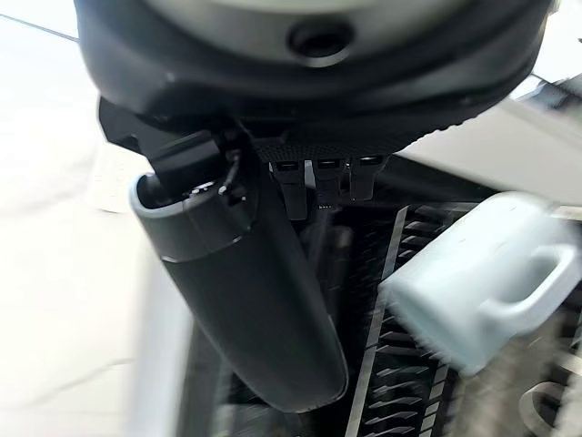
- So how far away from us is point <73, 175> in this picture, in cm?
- 49.0 cm
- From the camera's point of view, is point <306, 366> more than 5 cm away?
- yes
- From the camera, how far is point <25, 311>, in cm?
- 45.1 cm
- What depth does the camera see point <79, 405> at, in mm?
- 463 mm
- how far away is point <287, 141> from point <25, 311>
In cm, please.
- 60.7 cm
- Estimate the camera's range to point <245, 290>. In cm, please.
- 6.2 cm
